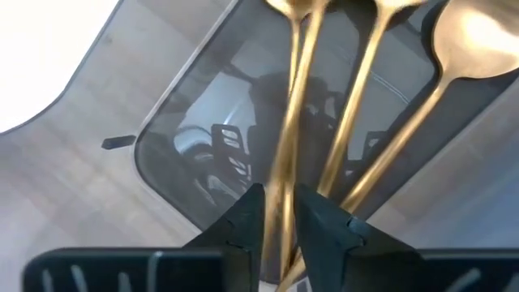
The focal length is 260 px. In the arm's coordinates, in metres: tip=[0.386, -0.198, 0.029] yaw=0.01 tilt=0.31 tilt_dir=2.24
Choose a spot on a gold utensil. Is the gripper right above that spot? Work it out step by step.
Gold utensil: pixel (285, 154)
Going straight down, the gripper lands at: (287, 180)
Error right in the picture ~ -0.001 m
Error up in the picture ~ 0.013 m
Picture right, in the arm's axes = (cos(yaw), sin(yaw)) = (cos(0.01), sin(0.01)) = (1.000, 0.010)
Picture up, in the arm's axes = (-sin(yaw), cos(yaw)) = (-0.010, 1.000)
Move = error right * picture right + error up * picture up = -0.001 * (1.000, 0.010) + 0.013 * (-0.010, 1.000) = (-0.001, 0.013) m
Goal = tip + move = (0.386, -0.198) + (-0.001, 0.013) = (0.385, -0.185) m
Length of the move = sqrt((-0.001)**2 + 0.013**2) = 0.013 m
Lined up (within 0.02 m)? 0.013 < 0.02, so yes
